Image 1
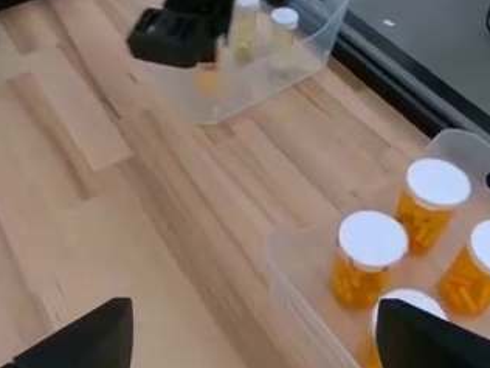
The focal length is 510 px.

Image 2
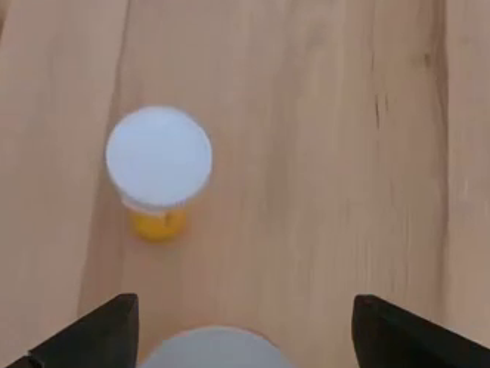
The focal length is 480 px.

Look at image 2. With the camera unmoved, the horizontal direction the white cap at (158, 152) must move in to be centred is right.
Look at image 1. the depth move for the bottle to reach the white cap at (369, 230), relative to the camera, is closer
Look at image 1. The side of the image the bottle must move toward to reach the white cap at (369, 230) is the right.
